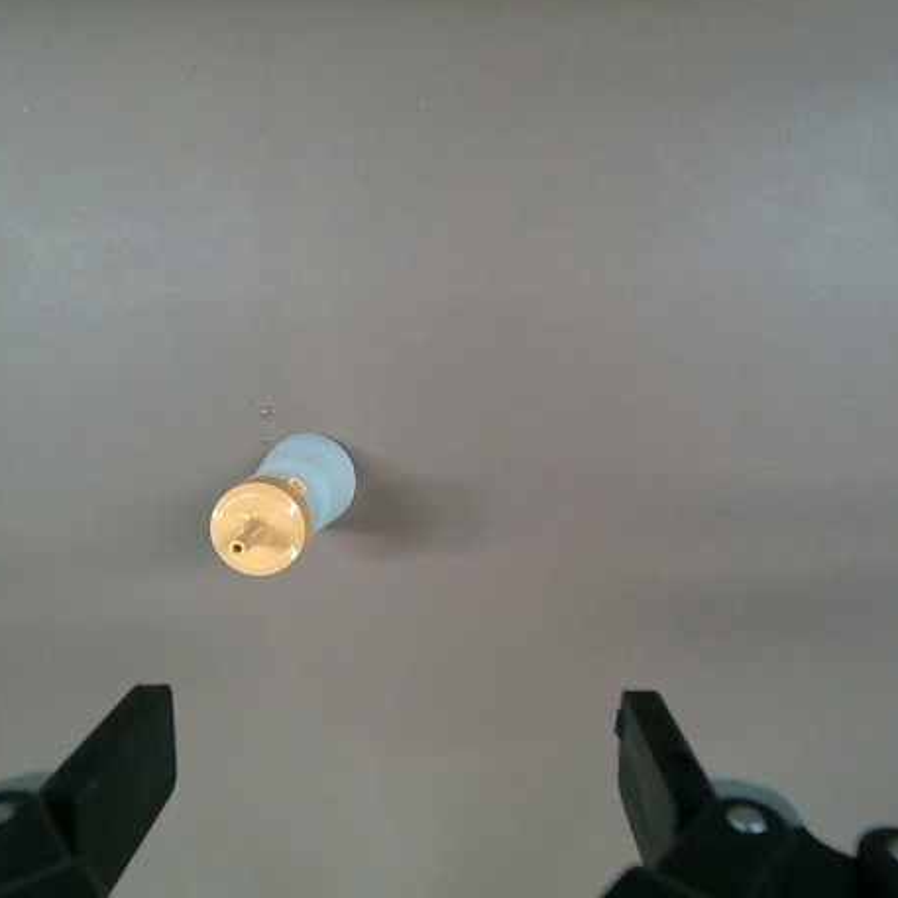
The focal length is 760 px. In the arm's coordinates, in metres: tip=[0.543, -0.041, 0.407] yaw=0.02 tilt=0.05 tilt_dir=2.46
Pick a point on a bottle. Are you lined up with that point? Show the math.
Bottle: pixel (283, 507)
Spot straight below the gripper: (452, 462)
Gap right in the image ≈ -0.088 m
Gap up in the image ≈ -0.003 m
Image right, in the arm's axes = (cos(yaw), sin(yaw)) = (cos(0.02), sin(0.02)) = (1.000, 0.020)
Image up, in the arm's axes = (-sin(yaw), cos(yaw)) = (-0.020, 1.000)
Move = gap right · image right + gap up · image up = -0.088 · (1.000, 0.020) + (-0.003) · (-0.020, 1.000) = (-0.088, -0.005) m
New position = tip + move = (0.543, -0.041) + (-0.088, -0.005) = (0.455, -0.046) m
Distance to move = √((-0.088)² + (-0.005)²) = 0.088 m
Lined up (within 0.02 m)? 0.088 ≥ 0.02, so no
